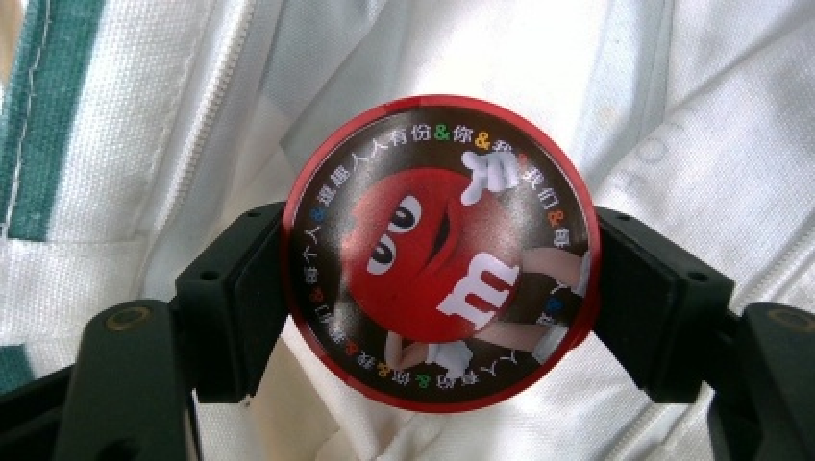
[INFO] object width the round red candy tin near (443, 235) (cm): 5.8
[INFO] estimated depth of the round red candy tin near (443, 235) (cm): 7.5
